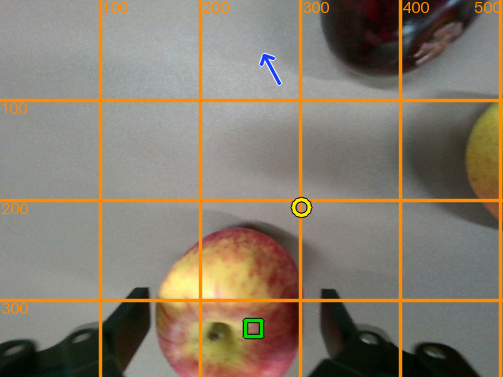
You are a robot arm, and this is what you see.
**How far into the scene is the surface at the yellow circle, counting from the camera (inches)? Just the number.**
6.9

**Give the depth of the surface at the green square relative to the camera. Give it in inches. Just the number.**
4.9

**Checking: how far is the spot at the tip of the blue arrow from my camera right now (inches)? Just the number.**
6.3

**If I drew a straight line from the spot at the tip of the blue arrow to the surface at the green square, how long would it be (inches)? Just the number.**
5.3

